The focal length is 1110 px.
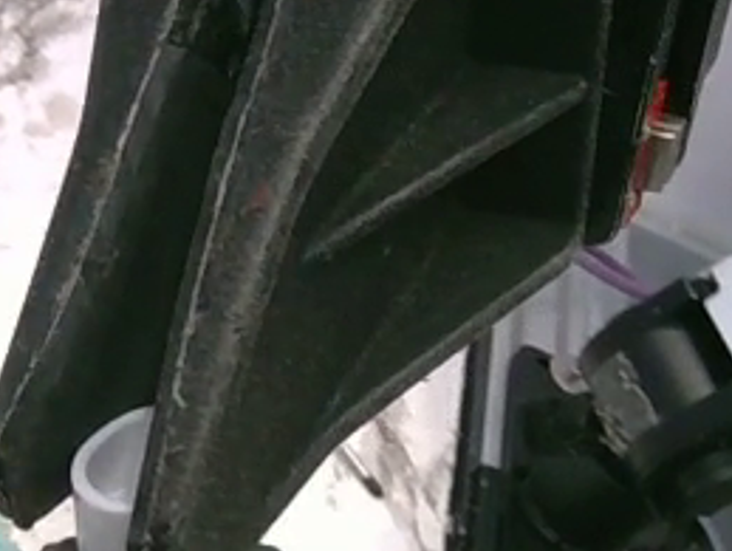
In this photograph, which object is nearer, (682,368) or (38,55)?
(682,368)

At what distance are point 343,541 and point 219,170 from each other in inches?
16.52

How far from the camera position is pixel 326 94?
0.109m

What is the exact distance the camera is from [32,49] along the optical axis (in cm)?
62.4

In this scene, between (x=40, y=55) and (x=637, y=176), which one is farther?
(x=40, y=55)

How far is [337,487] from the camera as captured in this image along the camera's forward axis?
0.529m

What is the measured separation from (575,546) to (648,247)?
283 millimetres

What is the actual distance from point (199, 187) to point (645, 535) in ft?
1.537

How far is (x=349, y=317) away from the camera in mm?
132

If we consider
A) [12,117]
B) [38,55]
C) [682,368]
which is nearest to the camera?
[682,368]

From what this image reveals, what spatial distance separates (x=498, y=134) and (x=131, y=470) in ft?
0.191

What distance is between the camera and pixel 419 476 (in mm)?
557

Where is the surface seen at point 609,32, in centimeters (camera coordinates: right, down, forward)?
(2.9, -2.9, 14.5)

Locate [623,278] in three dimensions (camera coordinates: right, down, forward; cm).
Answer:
(16.1, 0.4, 73.6)

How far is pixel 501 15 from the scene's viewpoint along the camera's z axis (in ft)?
0.458

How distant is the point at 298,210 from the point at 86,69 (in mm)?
550

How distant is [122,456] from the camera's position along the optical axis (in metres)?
0.118

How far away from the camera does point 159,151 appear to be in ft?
0.386

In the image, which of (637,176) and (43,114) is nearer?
(637,176)

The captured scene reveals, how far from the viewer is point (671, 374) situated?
1.580ft

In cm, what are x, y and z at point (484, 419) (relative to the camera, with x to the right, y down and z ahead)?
(6.2, 7.7, 59.7)

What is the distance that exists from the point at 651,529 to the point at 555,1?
445mm

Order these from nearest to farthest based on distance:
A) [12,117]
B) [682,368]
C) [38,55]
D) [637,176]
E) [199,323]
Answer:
[199,323] < [637,176] < [682,368] < [12,117] < [38,55]
